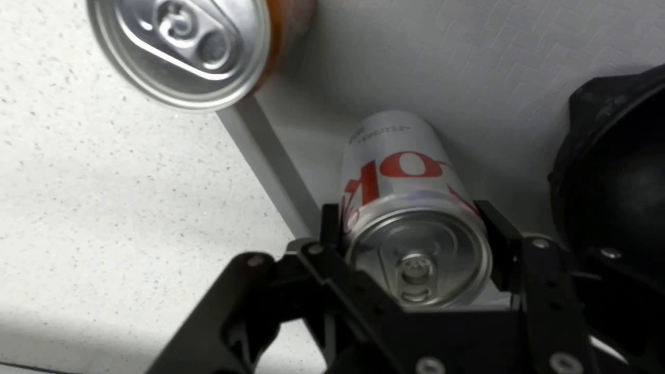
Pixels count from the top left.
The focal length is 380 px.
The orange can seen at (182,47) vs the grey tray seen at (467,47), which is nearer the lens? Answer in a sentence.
Weighing the orange can seen at (182,47) against the grey tray seen at (467,47) for camera distance, the nearer is the orange can.
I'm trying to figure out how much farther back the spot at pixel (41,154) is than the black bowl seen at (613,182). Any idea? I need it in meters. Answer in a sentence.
With the black bowl seen at (613,182) set to zero depth, the spot at pixel (41,154) sits at 0.041 m.
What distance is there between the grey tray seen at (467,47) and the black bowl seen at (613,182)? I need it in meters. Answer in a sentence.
In the real scene, the grey tray seen at (467,47) and the black bowl seen at (613,182) are separated by 0.114 m, point to point.
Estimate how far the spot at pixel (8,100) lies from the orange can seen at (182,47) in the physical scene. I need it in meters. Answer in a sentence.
The vector from the orange can seen at (182,47) to the spot at pixel (8,100) has a length of 0.204 m.
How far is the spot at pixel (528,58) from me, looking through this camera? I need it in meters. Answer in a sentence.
The spot at pixel (528,58) lies at roughly 0.207 m from the camera.
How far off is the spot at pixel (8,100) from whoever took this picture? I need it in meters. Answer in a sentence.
From the lens, the spot at pixel (8,100) is about 0.240 m away.
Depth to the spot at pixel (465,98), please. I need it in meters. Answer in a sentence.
In this image, the depth of the spot at pixel (465,98) is roughly 0.220 m.
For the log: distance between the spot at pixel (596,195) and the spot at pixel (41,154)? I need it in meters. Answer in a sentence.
Measured point to point, the spot at pixel (596,195) and the spot at pixel (41,154) are 0.348 m apart.
